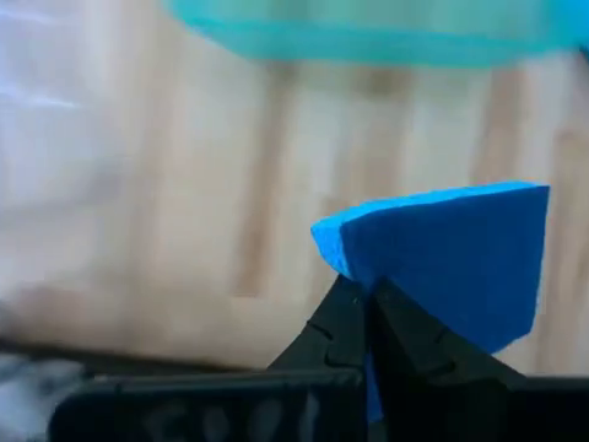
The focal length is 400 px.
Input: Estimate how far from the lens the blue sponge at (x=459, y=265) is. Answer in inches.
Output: 4.4 inches
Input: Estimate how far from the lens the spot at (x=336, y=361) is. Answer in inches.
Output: 2.4 inches
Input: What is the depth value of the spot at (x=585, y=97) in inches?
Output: 9.6 inches
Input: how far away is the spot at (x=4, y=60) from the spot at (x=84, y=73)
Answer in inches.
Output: 1.7 inches
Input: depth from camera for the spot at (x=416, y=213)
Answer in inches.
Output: 4.1 inches
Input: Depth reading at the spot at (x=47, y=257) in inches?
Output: 9.9 inches
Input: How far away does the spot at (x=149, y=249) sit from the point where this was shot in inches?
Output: 10.0 inches
